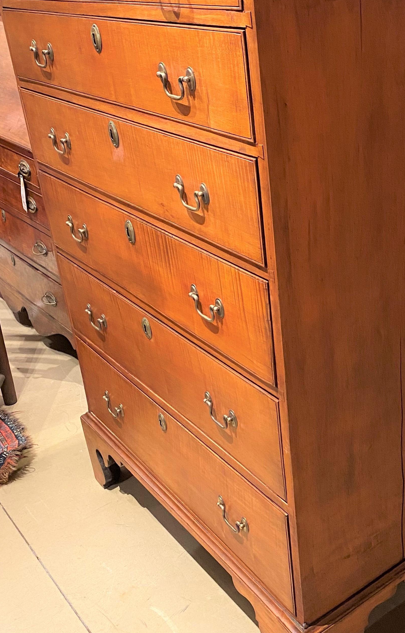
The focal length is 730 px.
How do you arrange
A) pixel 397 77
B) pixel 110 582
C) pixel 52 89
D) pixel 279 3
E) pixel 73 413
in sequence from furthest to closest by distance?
pixel 73 413
pixel 110 582
pixel 52 89
pixel 397 77
pixel 279 3

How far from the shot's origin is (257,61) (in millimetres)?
979

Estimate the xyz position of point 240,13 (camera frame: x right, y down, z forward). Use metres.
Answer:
(0.05, -0.41, 0.97)

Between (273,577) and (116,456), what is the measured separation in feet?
2.45

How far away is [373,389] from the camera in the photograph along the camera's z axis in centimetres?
135

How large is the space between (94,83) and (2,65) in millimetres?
1582

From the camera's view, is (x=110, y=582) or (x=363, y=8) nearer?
(x=363, y=8)

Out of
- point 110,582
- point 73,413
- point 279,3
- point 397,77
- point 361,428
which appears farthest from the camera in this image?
point 73,413

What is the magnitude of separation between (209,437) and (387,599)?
1.87ft

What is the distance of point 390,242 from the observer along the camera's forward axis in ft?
4.10

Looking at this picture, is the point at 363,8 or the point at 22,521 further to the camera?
the point at 22,521

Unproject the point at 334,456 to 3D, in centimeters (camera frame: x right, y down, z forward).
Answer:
(24, 25, 135)

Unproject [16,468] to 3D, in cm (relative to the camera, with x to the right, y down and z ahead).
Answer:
(-60, 49, 247)

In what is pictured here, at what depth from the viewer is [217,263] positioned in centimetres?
128

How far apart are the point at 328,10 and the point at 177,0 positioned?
235 millimetres

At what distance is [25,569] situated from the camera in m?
2.07

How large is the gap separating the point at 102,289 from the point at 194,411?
43 centimetres

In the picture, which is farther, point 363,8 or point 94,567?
point 94,567

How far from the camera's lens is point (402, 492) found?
4.99 feet

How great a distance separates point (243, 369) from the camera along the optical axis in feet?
4.35

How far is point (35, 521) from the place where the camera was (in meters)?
2.23

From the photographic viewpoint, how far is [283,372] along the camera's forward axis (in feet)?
3.95

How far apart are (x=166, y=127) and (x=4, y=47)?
1892mm
